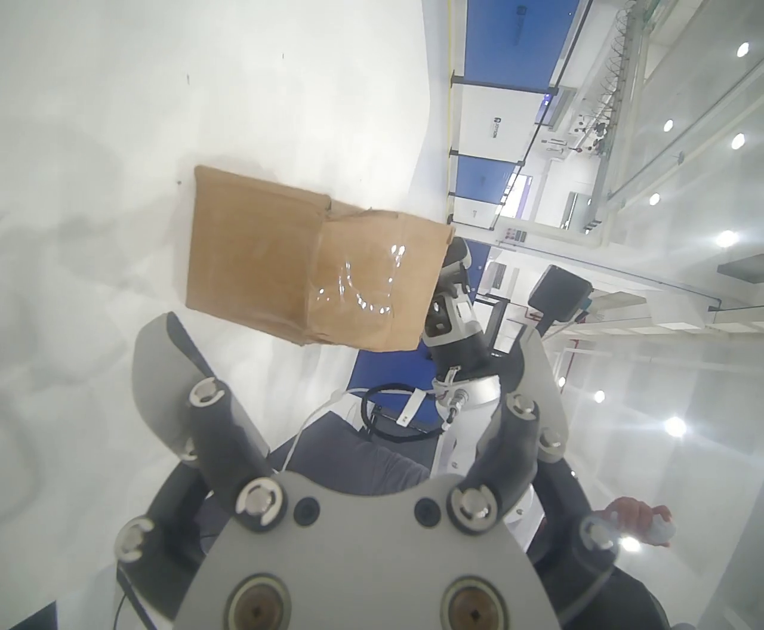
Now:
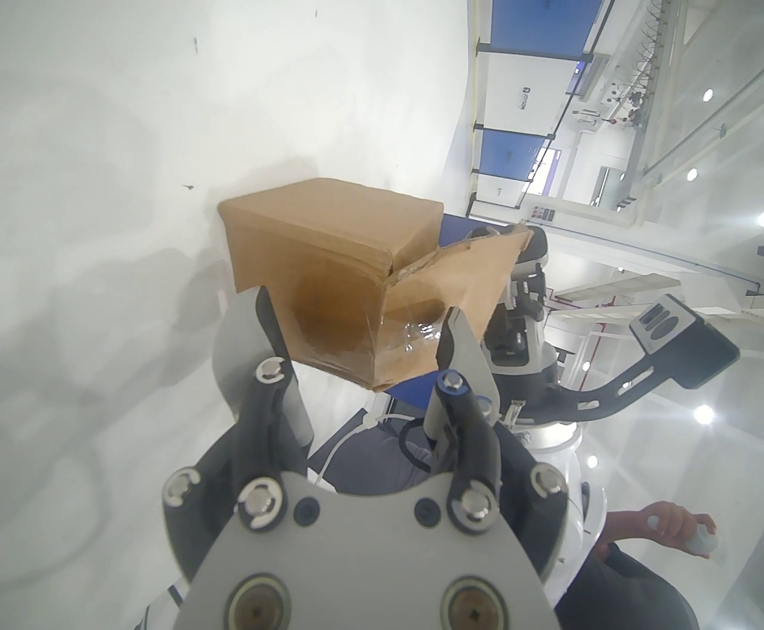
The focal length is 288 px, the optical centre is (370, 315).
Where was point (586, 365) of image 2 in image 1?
[561, 380]
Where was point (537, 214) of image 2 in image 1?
[510, 235]
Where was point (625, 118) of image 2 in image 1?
[590, 147]
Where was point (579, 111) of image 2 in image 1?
[547, 140]
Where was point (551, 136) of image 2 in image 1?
[521, 163]
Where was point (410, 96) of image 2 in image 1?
[372, 123]
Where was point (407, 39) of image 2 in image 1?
[367, 75]
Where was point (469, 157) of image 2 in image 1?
[445, 180]
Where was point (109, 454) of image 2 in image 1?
[99, 396]
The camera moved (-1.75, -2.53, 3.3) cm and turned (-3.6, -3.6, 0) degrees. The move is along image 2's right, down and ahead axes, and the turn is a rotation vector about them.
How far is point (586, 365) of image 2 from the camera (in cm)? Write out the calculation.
In image 1: (561, 380)
Lens distortion: small
Without the rotation = (561, 380) rotated by (3.6, 3.6, 0) degrees = (586, 364)
Parallax in y = 364 − 365 = -1 px, too small to triangulate
Depth by eye ≈ 631.3 cm
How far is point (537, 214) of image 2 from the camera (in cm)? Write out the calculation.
In image 1: (510, 235)
Lens distortion: small
Without the rotation = (510, 235) rotated by (3.6, 3.6, 0) degrees = (536, 212)
Parallax in y = 212 − 214 = -2 px, too small to triangulate
Depth by eye ≈ 531.0 cm
